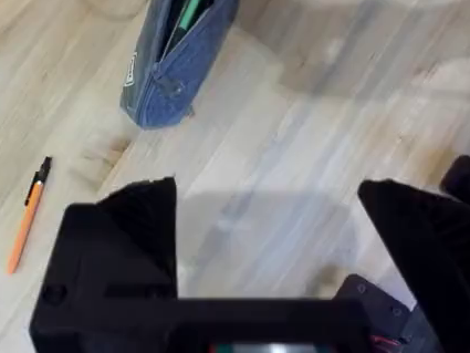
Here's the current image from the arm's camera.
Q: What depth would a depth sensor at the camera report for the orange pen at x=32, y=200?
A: 48.6 cm
